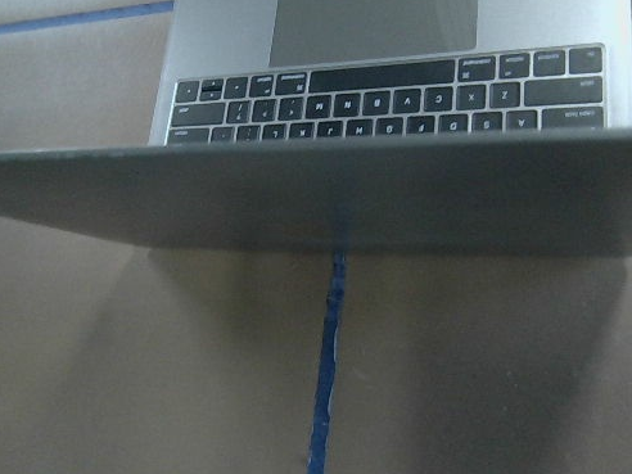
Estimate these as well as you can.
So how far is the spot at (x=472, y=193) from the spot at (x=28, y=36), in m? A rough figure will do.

0.46

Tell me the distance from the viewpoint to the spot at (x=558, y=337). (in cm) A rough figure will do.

31

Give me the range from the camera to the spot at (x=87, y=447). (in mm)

372

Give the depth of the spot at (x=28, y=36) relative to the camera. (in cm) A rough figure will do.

50

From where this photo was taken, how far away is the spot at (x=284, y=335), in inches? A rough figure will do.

14

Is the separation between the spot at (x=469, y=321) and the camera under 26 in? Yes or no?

yes

